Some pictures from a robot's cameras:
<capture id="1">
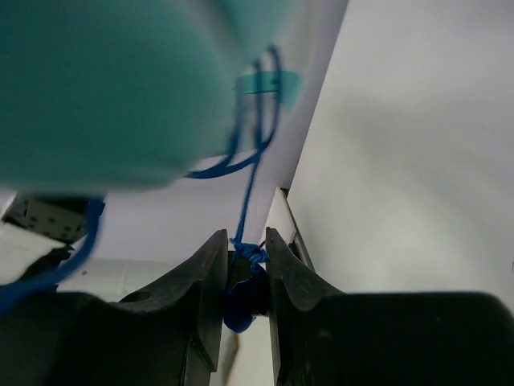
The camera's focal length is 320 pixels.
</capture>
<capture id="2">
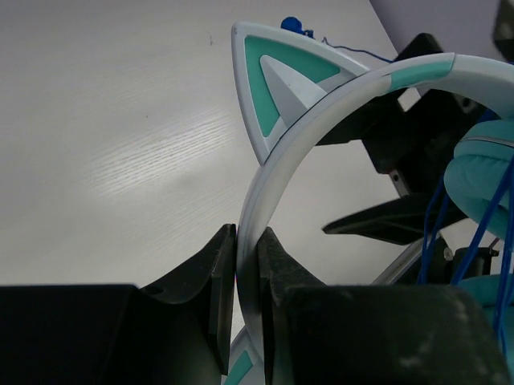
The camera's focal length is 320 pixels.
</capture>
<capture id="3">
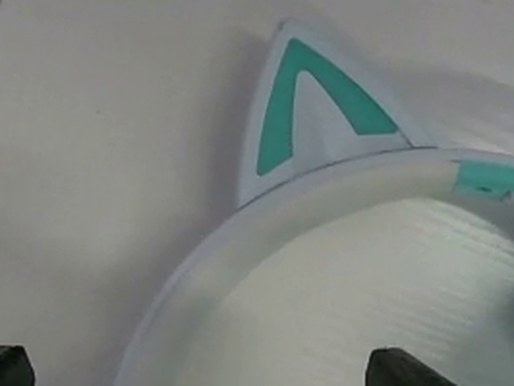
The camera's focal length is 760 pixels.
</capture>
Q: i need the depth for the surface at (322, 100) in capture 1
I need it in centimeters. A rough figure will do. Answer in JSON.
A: {"estimate_cm": 51}
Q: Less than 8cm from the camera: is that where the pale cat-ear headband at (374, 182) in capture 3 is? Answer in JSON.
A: {"estimate": false}
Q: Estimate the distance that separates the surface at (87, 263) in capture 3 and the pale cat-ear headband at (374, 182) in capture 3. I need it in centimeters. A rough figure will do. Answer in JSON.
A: {"estimate_cm": 9}
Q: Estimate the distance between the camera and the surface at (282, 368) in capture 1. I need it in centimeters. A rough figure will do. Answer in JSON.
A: {"estimate_cm": 7}
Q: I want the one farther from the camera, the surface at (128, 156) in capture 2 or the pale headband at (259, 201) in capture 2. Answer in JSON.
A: {"estimate": "surface at (128, 156) in capture 2"}
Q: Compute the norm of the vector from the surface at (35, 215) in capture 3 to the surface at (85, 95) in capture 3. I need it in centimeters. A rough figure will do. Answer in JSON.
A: {"estimate_cm": 4}
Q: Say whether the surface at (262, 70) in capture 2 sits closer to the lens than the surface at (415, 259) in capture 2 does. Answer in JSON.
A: {"estimate": true}
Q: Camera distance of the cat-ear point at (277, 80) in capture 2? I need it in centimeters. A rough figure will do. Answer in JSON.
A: {"estimate_cm": 12}
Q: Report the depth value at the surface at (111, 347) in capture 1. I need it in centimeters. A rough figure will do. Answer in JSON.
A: {"estimate_cm": 4}
